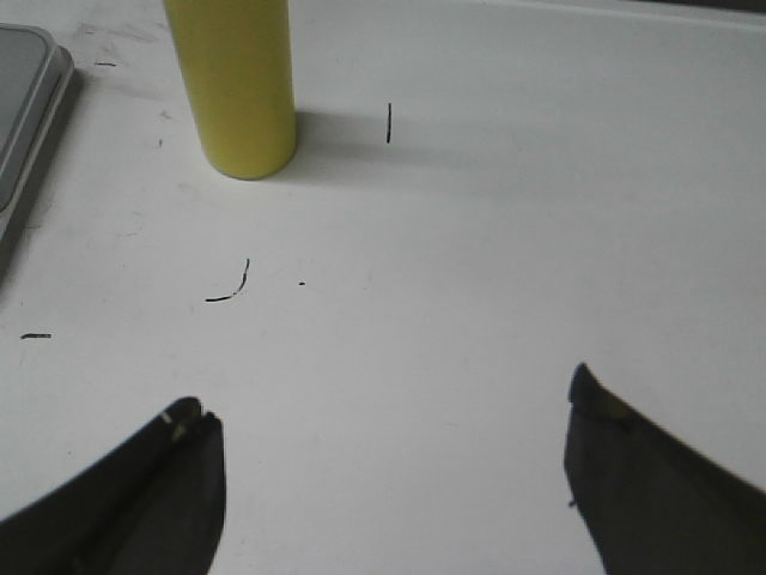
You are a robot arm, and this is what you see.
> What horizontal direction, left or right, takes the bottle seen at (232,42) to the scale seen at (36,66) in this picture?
Left.
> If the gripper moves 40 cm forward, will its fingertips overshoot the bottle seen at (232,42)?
Yes.
